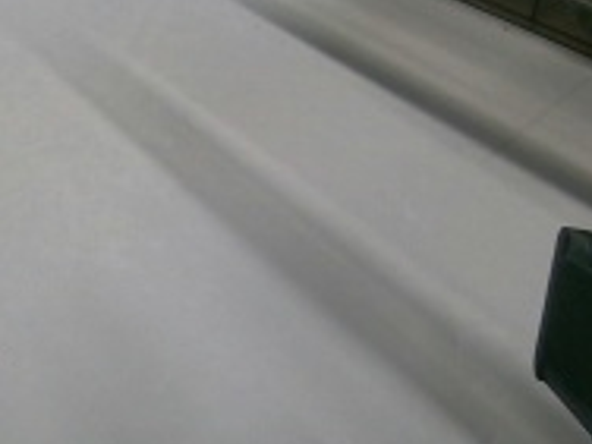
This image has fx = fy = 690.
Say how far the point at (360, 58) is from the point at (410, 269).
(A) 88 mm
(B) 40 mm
(A)

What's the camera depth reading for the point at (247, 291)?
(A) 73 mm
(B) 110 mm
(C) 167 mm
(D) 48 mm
(C)

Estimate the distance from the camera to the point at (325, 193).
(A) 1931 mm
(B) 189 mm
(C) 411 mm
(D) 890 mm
(B)

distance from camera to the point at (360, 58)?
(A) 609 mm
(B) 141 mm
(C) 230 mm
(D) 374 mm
(C)

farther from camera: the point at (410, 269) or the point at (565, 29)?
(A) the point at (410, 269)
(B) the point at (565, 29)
(B)

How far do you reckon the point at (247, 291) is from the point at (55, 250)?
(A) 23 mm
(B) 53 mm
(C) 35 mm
(B)

